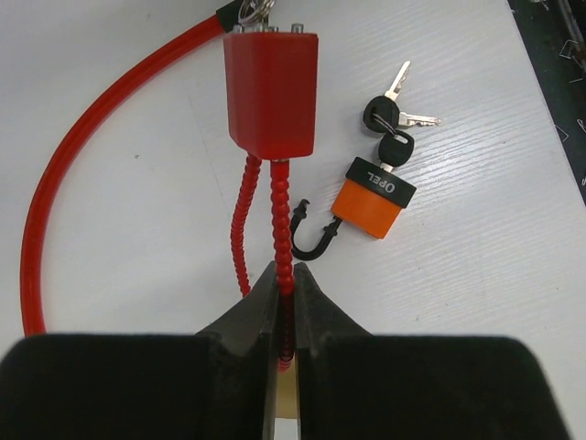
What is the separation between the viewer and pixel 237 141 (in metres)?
0.102

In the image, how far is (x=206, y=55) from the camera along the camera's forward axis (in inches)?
10.66

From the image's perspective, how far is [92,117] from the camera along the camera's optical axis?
275 millimetres

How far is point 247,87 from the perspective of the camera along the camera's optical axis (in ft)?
0.293

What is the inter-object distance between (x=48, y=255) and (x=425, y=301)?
11.78 inches

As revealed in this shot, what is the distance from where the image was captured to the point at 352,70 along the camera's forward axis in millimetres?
258

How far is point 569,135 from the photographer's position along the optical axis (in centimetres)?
25.7

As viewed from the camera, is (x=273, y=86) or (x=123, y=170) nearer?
(x=273, y=86)

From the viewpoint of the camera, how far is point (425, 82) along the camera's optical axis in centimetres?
25.2

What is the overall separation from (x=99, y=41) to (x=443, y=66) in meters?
0.267

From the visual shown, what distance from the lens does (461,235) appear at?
0.250 meters

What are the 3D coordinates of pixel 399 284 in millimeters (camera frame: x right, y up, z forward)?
(75, -43, 255)

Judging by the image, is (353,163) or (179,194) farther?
(179,194)

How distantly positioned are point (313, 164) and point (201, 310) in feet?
0.457

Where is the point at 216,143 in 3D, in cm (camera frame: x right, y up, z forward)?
(-6.0, 6.2, 27.0)

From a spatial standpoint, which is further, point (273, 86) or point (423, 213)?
point (423, 213)

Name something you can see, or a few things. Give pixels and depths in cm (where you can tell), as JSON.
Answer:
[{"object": "beaded red cable", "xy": [283, 225]}, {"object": "orange padlock", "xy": [374, 200], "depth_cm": 23.6}]

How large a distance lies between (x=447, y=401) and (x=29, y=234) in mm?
337
